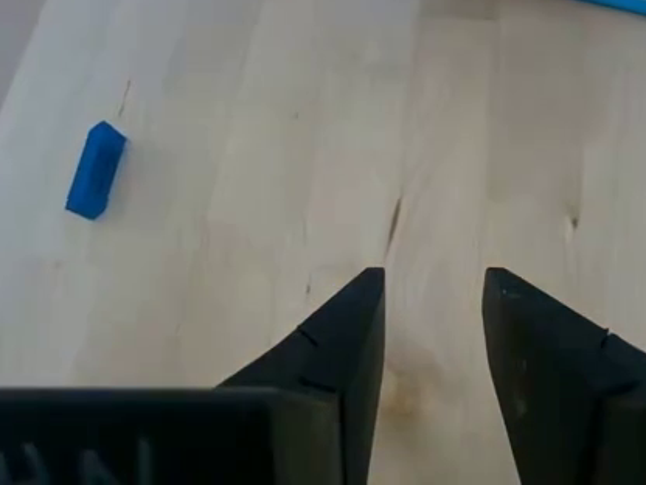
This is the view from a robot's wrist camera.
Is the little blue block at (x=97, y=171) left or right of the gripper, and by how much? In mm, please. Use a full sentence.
The left-right offset of the little blue block at (x=97, y=171) with respect to the end effector is 162 mm left.
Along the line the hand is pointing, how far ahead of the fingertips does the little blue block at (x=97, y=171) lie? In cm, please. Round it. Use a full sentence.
The approach depth from the fingertips to the little blue block at (x=97, y=171) is about 15 cm.
